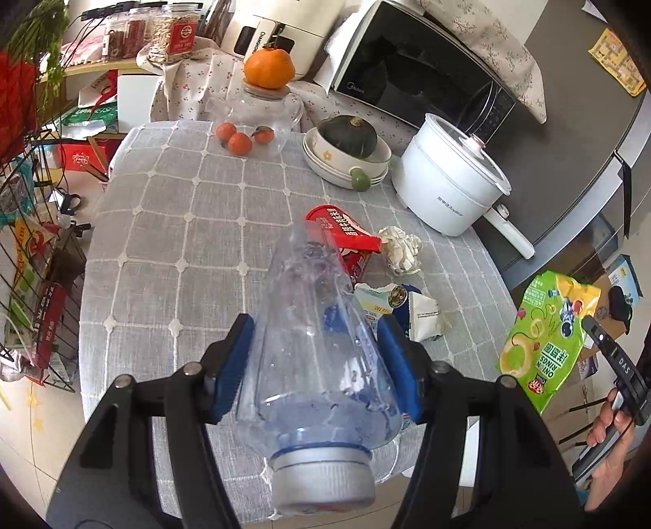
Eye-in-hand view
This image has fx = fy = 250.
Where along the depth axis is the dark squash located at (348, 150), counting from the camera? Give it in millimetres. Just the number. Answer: 396
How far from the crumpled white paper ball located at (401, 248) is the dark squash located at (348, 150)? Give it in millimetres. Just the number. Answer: 190
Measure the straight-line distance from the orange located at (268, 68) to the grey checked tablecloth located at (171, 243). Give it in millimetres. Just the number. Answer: 275
